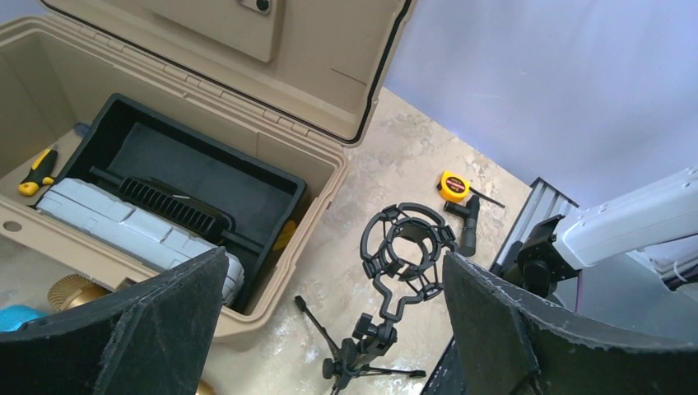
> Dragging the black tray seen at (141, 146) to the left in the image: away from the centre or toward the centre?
away from the centre
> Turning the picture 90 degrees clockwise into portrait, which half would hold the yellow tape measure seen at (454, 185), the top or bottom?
bottom
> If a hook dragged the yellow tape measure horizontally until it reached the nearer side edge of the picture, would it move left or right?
right
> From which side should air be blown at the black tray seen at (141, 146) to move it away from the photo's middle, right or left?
right
